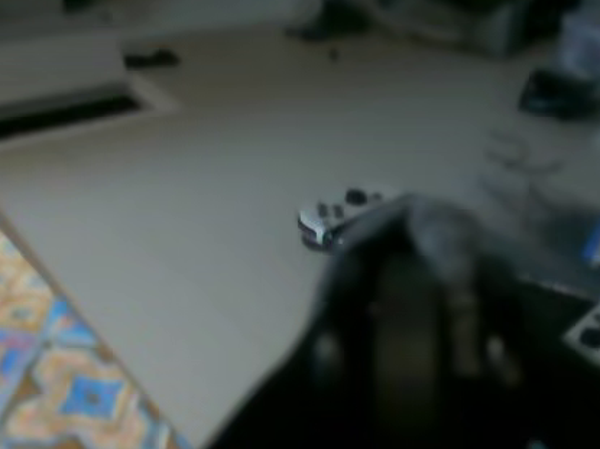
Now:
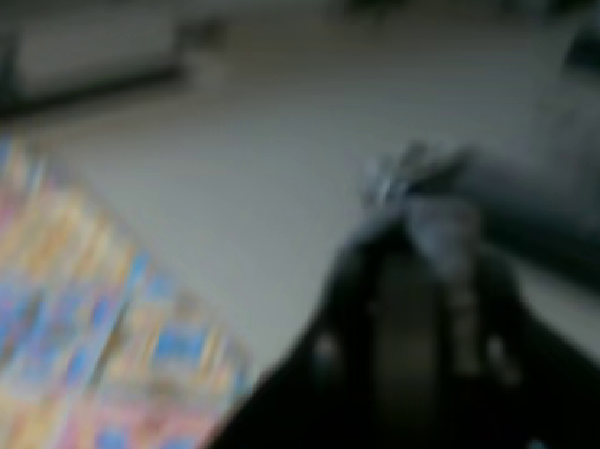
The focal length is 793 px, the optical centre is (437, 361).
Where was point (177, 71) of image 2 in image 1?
[121, 101]
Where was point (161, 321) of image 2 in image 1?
[73, 372]
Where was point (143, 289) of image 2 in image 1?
[59, 337]
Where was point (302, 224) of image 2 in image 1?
[232, 268]
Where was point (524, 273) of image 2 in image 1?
hidden
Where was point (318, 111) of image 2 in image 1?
[262, 147]
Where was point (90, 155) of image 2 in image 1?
[18, 188]
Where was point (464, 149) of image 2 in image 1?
[407, 191]
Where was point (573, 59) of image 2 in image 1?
[527, 100]
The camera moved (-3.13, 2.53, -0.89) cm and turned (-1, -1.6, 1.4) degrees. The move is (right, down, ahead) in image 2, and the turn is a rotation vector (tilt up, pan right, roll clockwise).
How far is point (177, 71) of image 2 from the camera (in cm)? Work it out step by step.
Same point in image 1: (121, 101)
Lens distortion: small
Without the rotation = (121, 101) rotated by (1, 1.6, -1.4) degrees = (138, 96)
Parallax in x = 138 - 177 = -39 px
Pixels from centre = 138 - 437 = -299 px
Depth = (focal length × move right - pixels from centre × move ahead) / parallax = (793 × (-3.13) - (-299) × (-0.89)) / (-39) = (-2482.09 - 266.11) / (-39) = -2748.2 / (-39) = 70.5 cm
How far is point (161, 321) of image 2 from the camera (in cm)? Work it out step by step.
Same point in image 1: (73, 372)
Lens distortion: small
Without the rotation = (73, 372) rotated by (1, 1.6, -1.4) degrees = (100, 367)
Parallax in x = 100 - 161 = -61 px
Pixels from centre = 100 - 437 = -337 px
Depth = (focal length × move right - pixels from centre × move ahead) / parallax = (793 × (-3.13) - (-337) × (-0.89)) / (-61) = (-2482.09 - 299.93) / (-61) = -2782.02 / (-61) = 45.6 cm
